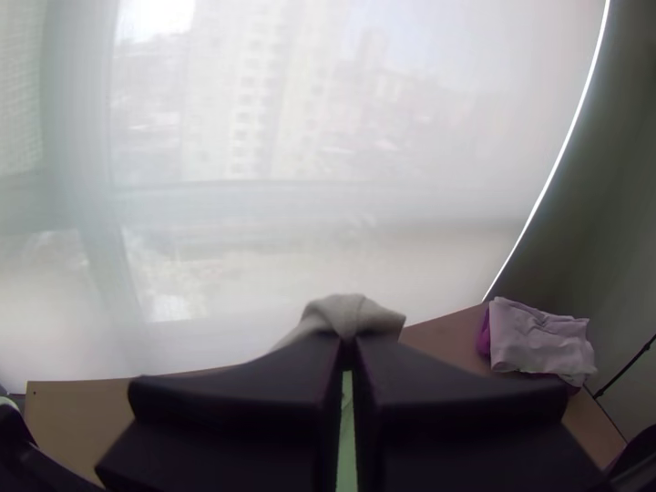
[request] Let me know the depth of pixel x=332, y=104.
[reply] That's 551 mm.
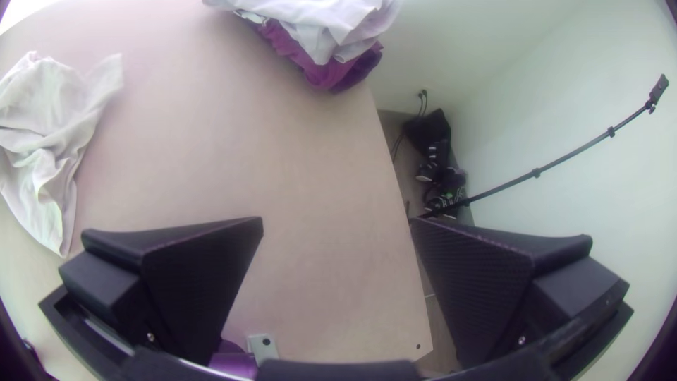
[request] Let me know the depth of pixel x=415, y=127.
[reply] That's 1604 mm.
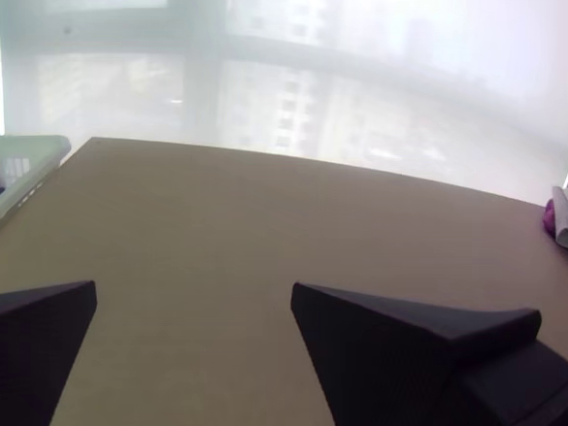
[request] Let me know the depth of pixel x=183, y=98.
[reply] That's 702 mm.
